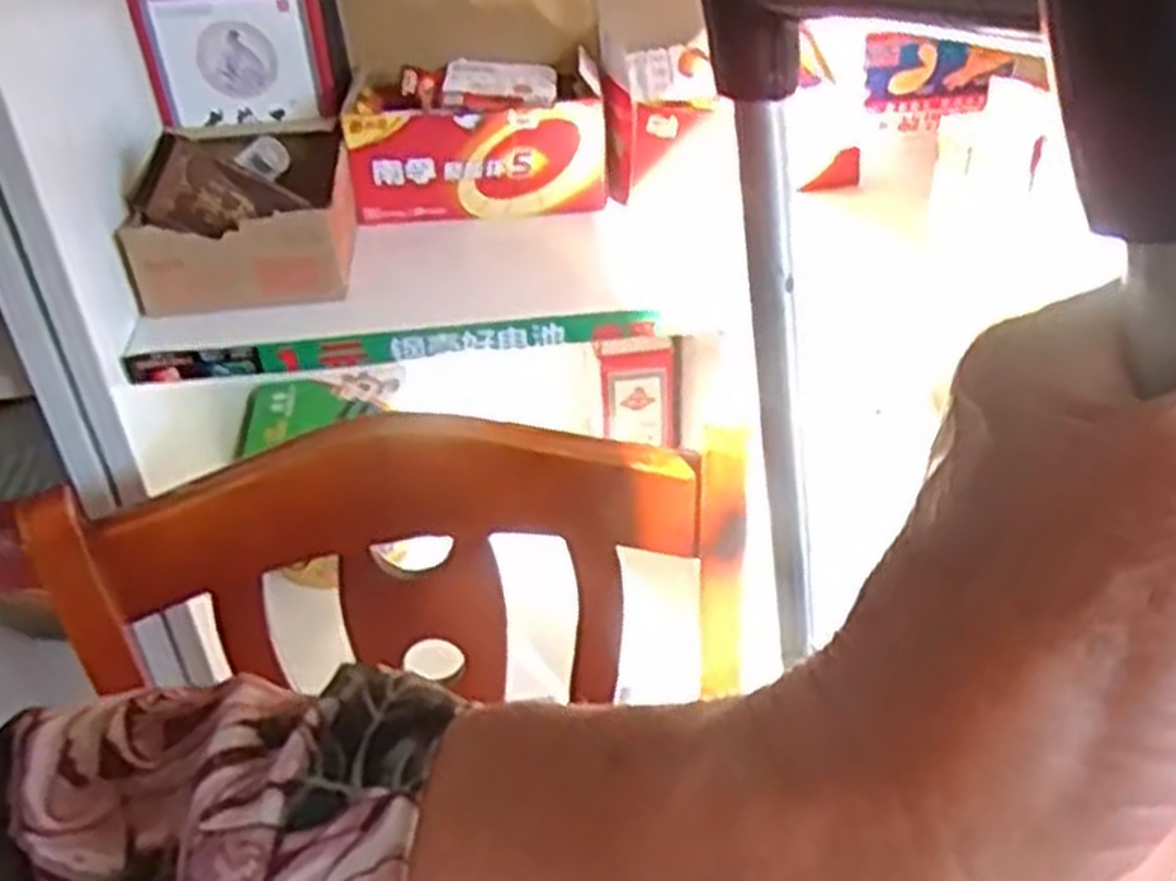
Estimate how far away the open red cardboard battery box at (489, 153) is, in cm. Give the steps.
Edges: (346, 150), (605, 143)
Physical size ≈ 20.0 cm
Size in pixels = √((605 - 346)² + (150 - 143)²) = 259 px
Focal length ≈ 1120 px
Depth = focal length · physical size / size in pixels = 1120 · 20.0 / 259 = 86.5 cm
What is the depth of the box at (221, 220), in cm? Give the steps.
Edges: (116, 231), (357, 229)
Physical size ≈ 17.0 cm
Size in pixels = √((357 - 116)² + (231 - 229)²) = 241 px
Depth = focal length · physical size / size in pixels = 1120 · 17.0 / 241 = 79.0 cm
